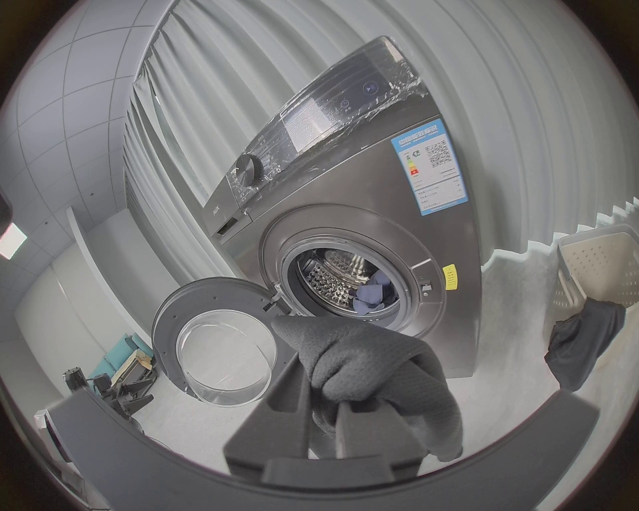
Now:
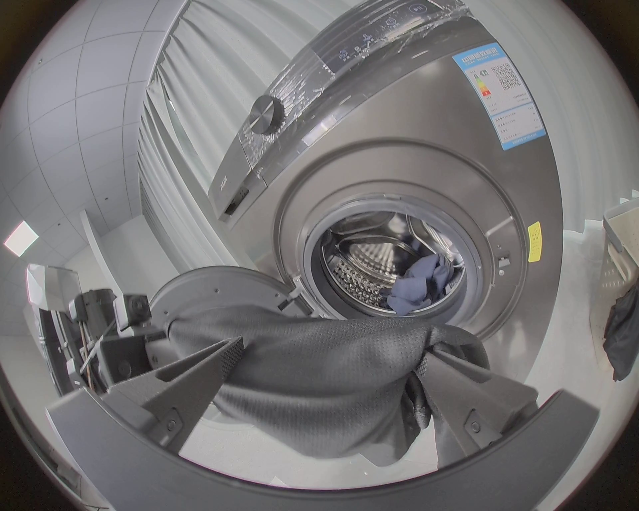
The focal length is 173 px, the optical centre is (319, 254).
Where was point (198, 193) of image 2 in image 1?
[186, 193]
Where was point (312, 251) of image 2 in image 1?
[288, 267]
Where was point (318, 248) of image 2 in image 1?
[293, 263]
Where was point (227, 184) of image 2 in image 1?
[219, 212]
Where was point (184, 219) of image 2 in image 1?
[172, 216]
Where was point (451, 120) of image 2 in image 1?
[382, 194]
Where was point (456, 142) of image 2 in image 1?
[385, 209]
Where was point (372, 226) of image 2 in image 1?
hidden
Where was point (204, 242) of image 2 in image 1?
[192, 240]
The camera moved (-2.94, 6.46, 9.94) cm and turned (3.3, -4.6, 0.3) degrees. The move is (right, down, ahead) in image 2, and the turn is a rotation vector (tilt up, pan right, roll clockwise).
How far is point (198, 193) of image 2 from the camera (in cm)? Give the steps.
Same point in image 1: (186, 193)
Lens distortion: too large to triangulate
Depth ≈ 117.8 cm
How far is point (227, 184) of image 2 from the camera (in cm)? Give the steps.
Same point in image 1: (219, 212)
Lens distortion: too large to triangulate
Depth ≈ 32.3 cm
